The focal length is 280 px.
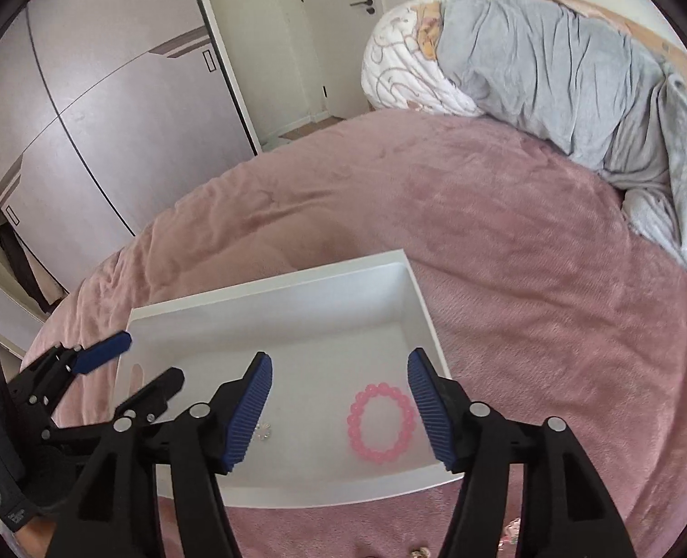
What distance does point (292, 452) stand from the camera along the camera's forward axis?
0.230m

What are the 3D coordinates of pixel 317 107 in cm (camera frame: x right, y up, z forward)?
(-22.7, 153.4, 216.1)

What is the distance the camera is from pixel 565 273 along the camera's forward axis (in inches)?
11.39

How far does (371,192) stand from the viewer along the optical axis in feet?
1.440

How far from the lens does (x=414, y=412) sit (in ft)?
0.780

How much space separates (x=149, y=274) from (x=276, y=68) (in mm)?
2139

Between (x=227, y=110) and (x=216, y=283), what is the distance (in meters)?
1.427

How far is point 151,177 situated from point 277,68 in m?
1.326

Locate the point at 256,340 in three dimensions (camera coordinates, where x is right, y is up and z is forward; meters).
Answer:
(-0.094, -0.066, 0.288)

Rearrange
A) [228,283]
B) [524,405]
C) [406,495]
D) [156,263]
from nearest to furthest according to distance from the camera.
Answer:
1. [406,495]
2. [524,405]
3. [228,283]
4. [156,263]

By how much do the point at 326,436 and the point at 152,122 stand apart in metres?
1.616

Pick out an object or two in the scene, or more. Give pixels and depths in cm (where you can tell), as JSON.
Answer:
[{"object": "pink bead bracelet", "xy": [382, 424]}, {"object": "white open box", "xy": [269, 290], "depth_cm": 23.1}]

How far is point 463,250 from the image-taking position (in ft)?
1.149

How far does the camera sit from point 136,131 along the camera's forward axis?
1.011m

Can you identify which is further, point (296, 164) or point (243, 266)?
point (296, 164)

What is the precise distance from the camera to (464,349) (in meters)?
0.263

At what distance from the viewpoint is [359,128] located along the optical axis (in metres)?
0.584

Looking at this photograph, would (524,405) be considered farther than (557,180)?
No
